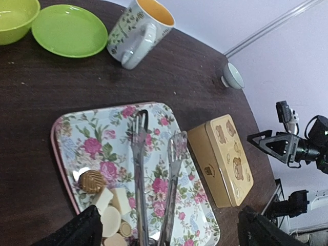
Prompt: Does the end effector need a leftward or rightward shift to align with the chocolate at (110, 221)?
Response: left

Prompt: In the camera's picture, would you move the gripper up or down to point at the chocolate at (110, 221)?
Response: down

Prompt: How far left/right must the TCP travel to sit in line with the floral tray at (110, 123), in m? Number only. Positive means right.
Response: -0.090

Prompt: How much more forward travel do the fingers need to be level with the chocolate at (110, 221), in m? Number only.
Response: 0.053

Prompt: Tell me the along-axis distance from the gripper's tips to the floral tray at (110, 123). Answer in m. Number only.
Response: 0.165

